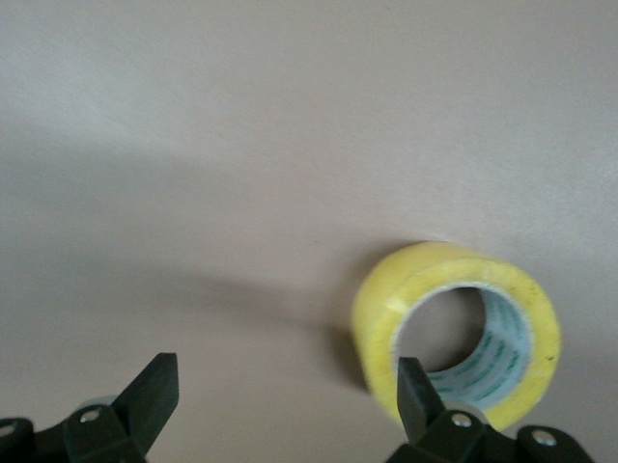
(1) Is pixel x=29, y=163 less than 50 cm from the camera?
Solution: yes
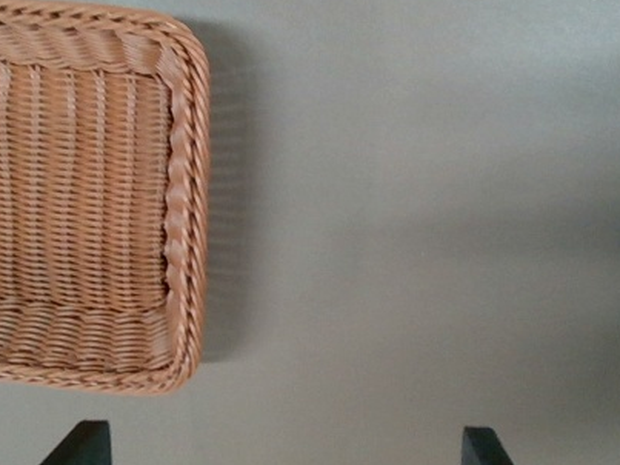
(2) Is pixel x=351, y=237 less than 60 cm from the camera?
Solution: yes
